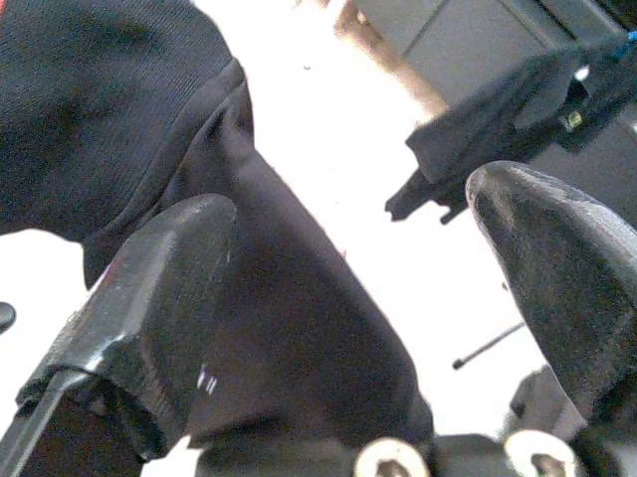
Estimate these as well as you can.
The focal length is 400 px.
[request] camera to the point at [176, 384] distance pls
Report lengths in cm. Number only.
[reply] 6.6
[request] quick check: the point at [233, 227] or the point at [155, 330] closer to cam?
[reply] point at [155, 330]
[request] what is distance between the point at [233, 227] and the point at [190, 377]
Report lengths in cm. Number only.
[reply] 4.0
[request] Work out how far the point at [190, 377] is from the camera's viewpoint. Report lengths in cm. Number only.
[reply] 7.2
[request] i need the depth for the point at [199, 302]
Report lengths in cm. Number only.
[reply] 7.7
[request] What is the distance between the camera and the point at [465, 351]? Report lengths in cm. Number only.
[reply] 99.9
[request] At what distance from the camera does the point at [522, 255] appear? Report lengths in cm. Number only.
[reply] 8.4
